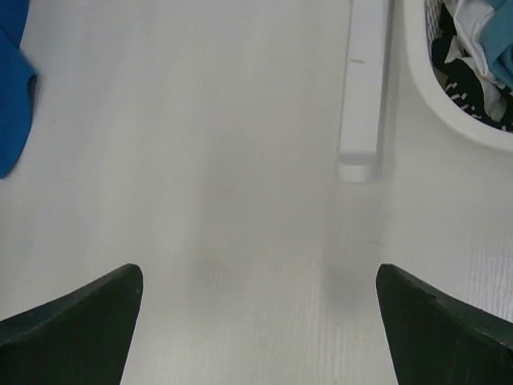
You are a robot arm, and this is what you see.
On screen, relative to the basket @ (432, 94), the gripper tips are lower.
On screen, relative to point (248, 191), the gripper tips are lower.
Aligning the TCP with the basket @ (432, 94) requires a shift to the right.
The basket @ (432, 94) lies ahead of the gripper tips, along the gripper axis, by 12.2 centimeters.
